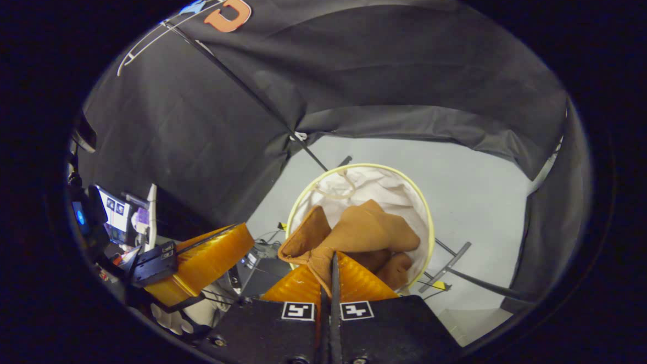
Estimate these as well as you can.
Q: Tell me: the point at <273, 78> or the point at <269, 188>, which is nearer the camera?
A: The point at <273, 78>
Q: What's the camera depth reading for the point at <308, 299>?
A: 7.8 centimeters
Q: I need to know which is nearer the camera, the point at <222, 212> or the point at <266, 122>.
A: The point at <266, 122>
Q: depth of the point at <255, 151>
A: 112.7 centimeters
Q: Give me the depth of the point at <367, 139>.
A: 110.5 centimeters
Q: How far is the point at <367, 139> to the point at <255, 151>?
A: 76.1 centimeters
